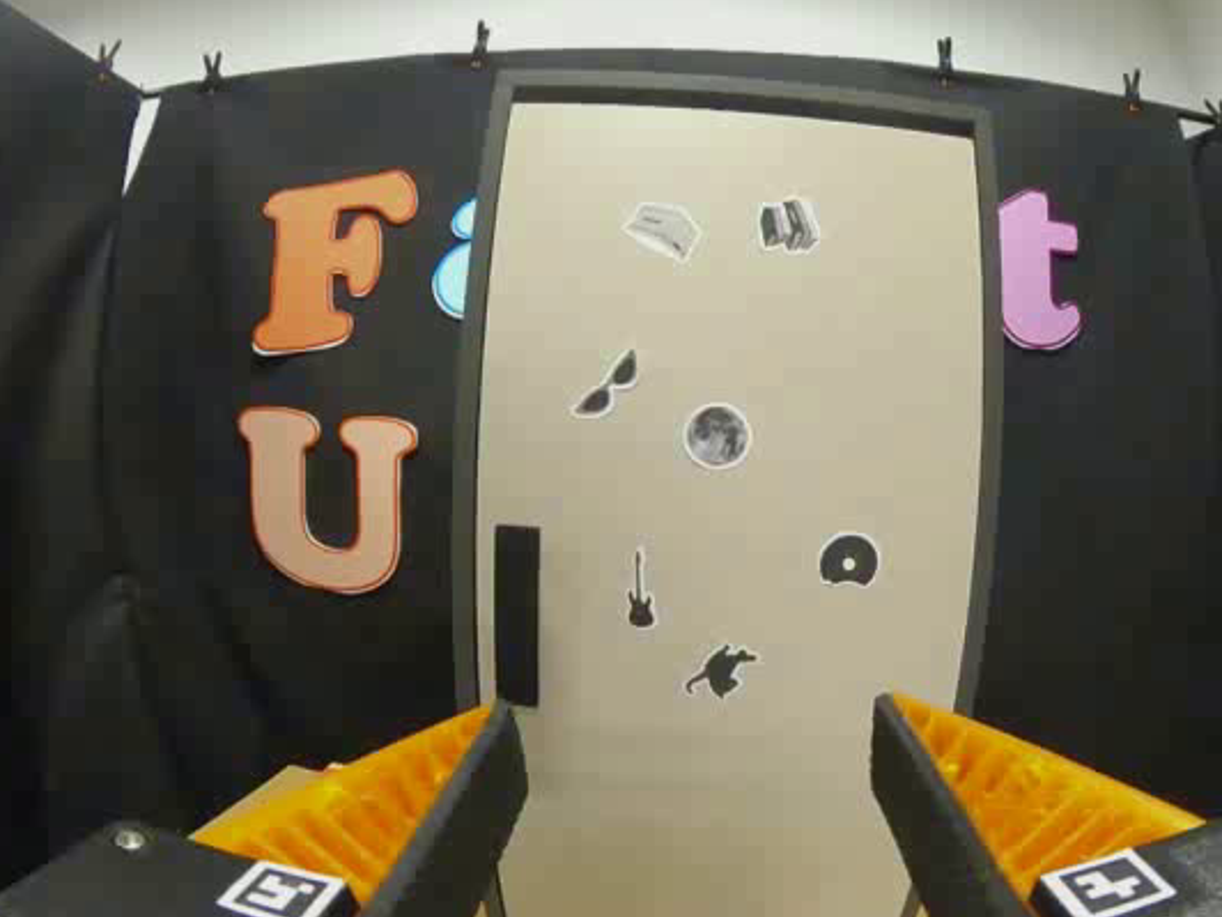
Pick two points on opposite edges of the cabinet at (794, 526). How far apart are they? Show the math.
True span ≈ 35.3 cm
Edges: (478, 513), (976, 535)
Span in pixels = √((976 − 478)² + (535 − 513)²) = 498 px
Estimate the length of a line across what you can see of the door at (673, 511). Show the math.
True span ≈ 34.9 cm
Edges: (483, 503), (977, 526)
Span in pixels = √((977 − 483)² + (526 − 503)²) = 495 px
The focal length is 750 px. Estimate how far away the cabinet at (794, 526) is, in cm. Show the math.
Depth = focal length × true span / span in pixels = 750 × 35.3 / 498 = 53.2 cm
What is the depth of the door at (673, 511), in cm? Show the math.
Depth = focal length × true span / span in pixels = 750 × 34.9 / 495 = 52.9 cm
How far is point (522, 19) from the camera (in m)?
1.22
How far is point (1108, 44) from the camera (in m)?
1.29
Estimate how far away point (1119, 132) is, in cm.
110.6
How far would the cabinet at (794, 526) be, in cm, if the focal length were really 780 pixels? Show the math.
Depth = focal length × true span / span in pixels = 780 × 35.3 / 498 = 55.3 cm
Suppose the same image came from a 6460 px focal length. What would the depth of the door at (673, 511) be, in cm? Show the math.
Depth = focal length × true span / span in pixels = 6460 × 34.9 / 495 = 455.5 cm
